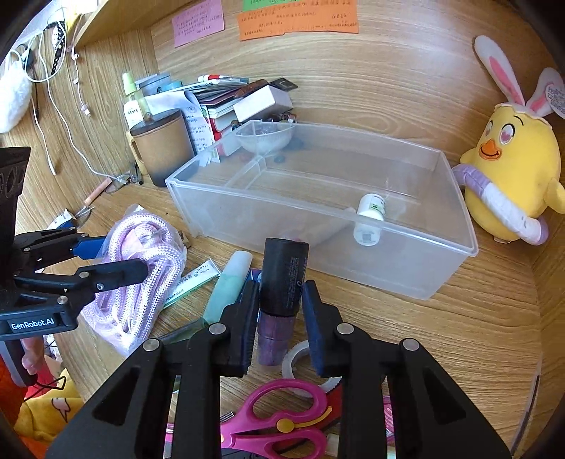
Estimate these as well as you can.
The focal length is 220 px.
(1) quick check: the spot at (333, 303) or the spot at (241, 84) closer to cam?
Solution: spot at (333, 303)
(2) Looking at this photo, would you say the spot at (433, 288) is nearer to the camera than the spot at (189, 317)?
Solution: Yes
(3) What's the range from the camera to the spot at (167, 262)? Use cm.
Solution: 14.8
